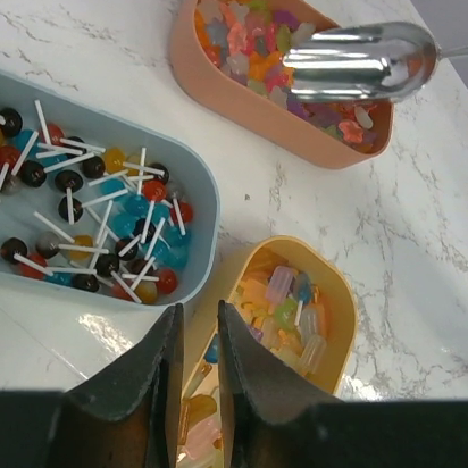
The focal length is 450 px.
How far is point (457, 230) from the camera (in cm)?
46.2
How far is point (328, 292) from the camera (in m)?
0.326
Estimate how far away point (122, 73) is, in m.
0.301
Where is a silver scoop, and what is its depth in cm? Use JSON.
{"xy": [383, 59], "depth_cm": 32.0}
